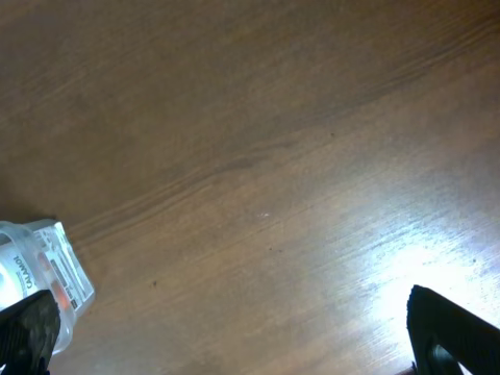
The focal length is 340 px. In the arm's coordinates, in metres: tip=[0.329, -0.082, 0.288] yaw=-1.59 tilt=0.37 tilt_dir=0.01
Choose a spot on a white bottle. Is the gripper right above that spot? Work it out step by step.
White bottle: at (1, 284)
Going straight down, the gripper lands at: (224, 202)
Error right in the picture ≈ -0.201 m
Error up in the picture ≈ -0.066 m
Picture right, in the arm's axes = (cos(yaw), sin(yaw)) = (cos(-1.59), sin(-1.59)) = (-0.019, -1.000)
Picture up, in the arm's axes = (-sin(yaw), cos(yaw)) = (1.000, -0.019)
Move = error right * picture right + error up * picture up = -0.201 * (-0.019, -1.000) + (-0.066) * (1.000, -0.019) = (-0.062, 0.202) m
New position = tip + move = (0.329, -0.082) + (-0.062, 0.202) = (0.267, 0.120) m
Distance to move = sqrt((-0.062)^2 + 0.202^2) = 0.211 m
Lined up (within 0.02 m)? 0.211 >= 0.02, so no
